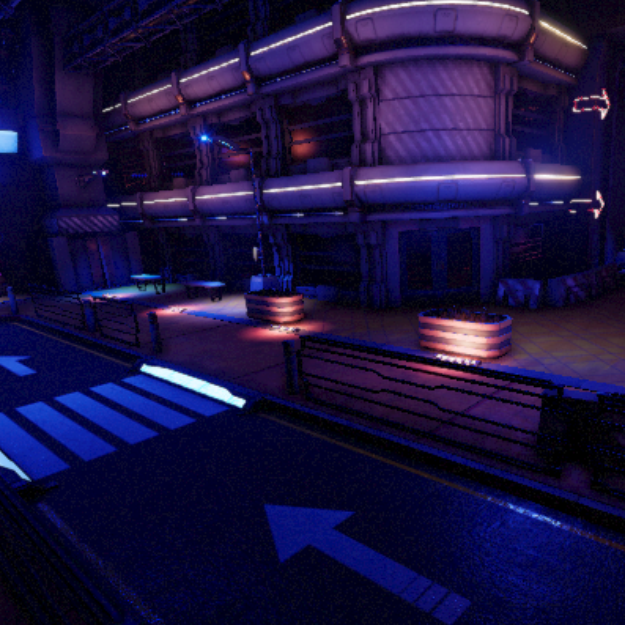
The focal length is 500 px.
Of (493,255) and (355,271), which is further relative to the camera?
(355,271)

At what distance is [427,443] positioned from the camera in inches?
285

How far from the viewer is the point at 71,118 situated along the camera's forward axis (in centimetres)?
2635

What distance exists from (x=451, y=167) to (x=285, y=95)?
7.61 metres

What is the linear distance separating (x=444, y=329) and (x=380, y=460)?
199 inches

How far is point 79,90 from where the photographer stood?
2595cm

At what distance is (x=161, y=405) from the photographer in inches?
415

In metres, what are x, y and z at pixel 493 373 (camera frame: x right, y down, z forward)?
(2.40, 0.81, 6.30)

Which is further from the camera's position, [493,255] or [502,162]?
[493,255]

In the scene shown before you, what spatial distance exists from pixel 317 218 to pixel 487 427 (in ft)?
40.5

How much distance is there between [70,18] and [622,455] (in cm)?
2778

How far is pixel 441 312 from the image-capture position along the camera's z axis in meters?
12.3

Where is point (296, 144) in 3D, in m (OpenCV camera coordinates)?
(-0.42, -6.35, 19.85)

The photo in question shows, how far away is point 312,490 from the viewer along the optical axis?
6.70m

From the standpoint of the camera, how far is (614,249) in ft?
75.3

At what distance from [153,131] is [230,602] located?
26.1 m

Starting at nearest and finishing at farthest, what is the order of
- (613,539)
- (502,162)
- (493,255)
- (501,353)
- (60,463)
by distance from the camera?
(613,539) → (60,463) → (501,353) → (502,162) → (493,255)

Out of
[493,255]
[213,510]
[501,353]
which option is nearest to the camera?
[213,510]

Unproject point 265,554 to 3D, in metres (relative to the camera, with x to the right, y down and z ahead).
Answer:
(-0.48, 2.67, 5.52)

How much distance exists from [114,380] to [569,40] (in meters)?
18.2

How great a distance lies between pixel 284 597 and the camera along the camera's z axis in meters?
4.85

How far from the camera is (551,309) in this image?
15267mm

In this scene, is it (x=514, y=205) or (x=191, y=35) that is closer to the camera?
(x=514, y=205)
